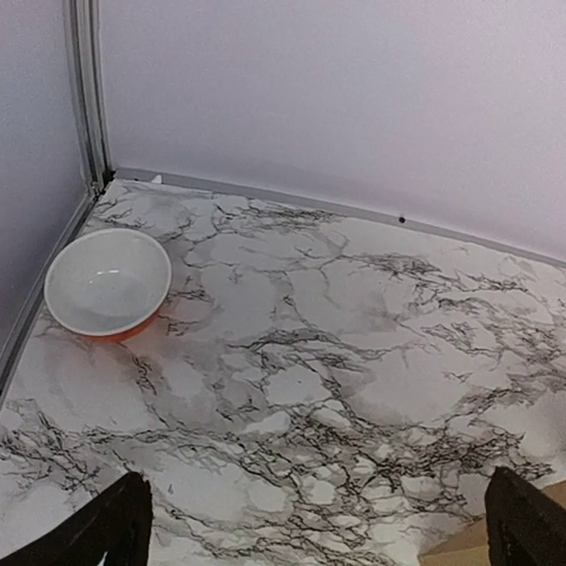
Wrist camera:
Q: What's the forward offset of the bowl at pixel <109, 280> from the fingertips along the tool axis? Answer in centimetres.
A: About 25.9cm
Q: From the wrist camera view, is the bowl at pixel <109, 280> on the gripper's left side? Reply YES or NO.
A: YES
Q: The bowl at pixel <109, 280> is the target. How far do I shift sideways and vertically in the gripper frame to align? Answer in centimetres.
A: Left 19.9cm / down 4.9cm
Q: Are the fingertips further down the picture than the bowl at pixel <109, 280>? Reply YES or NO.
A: YES
